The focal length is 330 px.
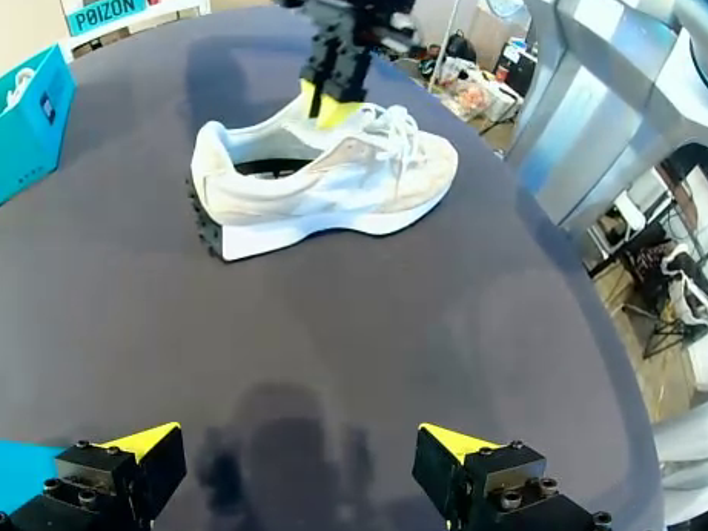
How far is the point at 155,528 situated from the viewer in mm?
156

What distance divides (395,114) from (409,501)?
347mm

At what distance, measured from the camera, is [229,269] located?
0.942ft

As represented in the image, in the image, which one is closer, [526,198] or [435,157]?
[435,157]

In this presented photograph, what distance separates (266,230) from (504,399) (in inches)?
10.83

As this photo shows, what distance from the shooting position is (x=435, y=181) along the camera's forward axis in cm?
32.9

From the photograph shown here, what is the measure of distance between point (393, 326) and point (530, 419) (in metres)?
0.175

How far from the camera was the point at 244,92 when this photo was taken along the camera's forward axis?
452 mm

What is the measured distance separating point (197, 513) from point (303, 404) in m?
0.128

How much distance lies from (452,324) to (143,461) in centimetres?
28.2

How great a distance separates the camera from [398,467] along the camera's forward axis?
0.225 meters

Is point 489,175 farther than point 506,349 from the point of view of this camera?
Yes

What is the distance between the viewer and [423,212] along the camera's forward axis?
13.49 inches

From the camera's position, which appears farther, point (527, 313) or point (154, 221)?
point (527, 313)

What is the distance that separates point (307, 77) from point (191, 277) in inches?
8.21

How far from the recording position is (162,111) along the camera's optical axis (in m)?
0.408

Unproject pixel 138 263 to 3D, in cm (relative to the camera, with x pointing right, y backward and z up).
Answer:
(-21.1, -27.2, 0.8)

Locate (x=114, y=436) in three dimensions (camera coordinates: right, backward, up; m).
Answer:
(-0.195, -0.186, -0.139)

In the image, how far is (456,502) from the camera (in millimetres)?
72

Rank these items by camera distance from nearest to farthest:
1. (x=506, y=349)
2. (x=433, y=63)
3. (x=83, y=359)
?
(x=83, y=359) → (x=506, y=349) → (x=433, y=63)

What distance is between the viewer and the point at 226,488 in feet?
0.624

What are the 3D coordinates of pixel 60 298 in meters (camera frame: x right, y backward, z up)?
(-0.300, -0.234, -0.024)

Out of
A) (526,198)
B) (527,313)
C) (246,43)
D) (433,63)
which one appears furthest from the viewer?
(433,63)
